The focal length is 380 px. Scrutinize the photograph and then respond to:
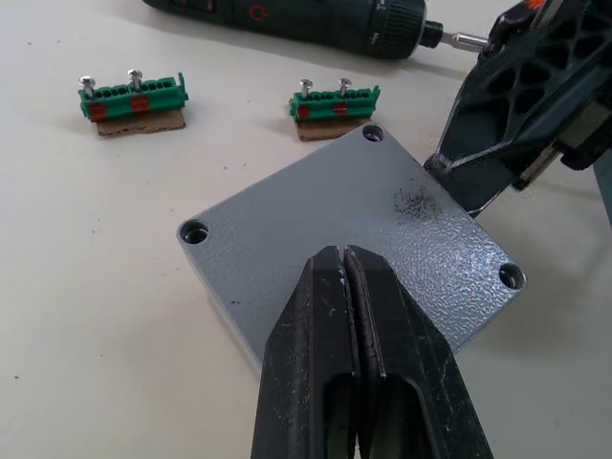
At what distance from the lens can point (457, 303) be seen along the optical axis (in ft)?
0.34

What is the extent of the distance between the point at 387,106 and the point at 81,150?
16.8 centimetres

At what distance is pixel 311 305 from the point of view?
2.73 inches

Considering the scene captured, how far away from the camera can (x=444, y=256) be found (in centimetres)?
11.0

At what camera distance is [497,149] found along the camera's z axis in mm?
107

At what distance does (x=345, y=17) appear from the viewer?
216 mm

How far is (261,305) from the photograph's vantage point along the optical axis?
0.324ft

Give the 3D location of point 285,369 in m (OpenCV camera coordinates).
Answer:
(-0.003, 0.023, 0.060)

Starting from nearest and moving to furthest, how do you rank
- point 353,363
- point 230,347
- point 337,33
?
1. point 353,363
2. point 230,347
3. point 337,33

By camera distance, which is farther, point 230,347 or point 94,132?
point 94,132

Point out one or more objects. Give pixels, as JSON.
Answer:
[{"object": "lid", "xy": [354, 244]}]

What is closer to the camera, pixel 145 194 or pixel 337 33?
pixel 145 194

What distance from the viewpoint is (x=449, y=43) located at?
0.784 ft

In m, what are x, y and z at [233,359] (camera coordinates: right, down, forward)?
(-0.028, 0.050, 0.143)

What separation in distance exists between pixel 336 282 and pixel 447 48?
0.824 feet

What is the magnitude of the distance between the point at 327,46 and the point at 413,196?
16.4cm

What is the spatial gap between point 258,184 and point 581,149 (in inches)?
4.91

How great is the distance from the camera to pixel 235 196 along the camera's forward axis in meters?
0.12
